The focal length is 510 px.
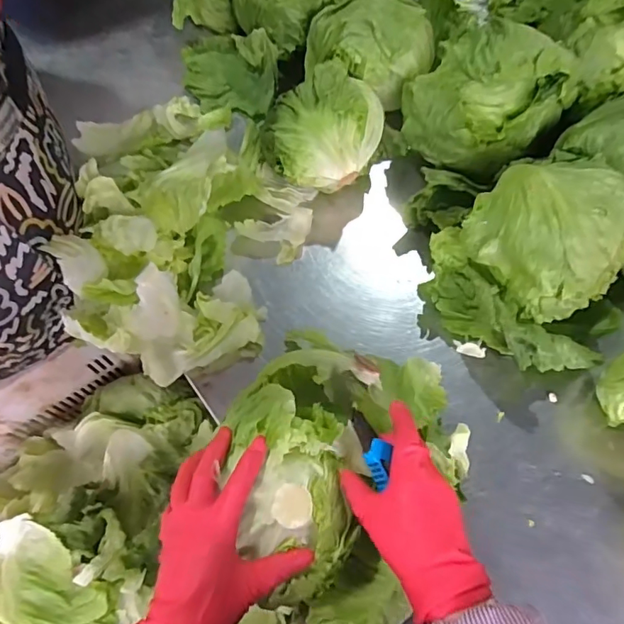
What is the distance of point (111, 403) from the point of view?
704 mm

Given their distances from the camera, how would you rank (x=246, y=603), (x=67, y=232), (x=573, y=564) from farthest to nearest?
1. (x=67, y=232)
2. (x=573, y=564)
3. (x=246, y=603)

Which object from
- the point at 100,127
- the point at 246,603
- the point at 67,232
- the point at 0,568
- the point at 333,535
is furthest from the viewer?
the point at 100,127

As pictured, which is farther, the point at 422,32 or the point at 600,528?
the point at 422,32

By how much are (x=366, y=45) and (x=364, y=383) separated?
0.413m

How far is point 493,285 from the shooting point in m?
0.546

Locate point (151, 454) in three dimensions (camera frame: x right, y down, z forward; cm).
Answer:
(-21.9, 19.5, 69.6)

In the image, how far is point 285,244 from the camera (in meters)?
0.618

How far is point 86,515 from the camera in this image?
643mm

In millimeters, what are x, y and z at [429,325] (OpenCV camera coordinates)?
(134, 16, 585)

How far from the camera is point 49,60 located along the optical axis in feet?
2.454

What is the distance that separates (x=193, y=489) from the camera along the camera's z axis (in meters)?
0.389

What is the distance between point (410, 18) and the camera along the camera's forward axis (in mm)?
622

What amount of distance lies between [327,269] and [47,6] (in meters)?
0.855

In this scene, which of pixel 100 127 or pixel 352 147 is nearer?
pixel 352 147

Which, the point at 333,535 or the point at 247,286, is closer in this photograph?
the point at 333,535

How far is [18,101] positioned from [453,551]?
1.713 ft

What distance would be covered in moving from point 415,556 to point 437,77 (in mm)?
518

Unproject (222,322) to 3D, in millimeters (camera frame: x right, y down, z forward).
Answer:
(-98, 11, 557)

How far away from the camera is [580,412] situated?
21.96 inches

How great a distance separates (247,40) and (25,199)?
40.3 centimetres

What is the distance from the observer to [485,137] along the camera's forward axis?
56.5 cm

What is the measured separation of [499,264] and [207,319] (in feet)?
1.034
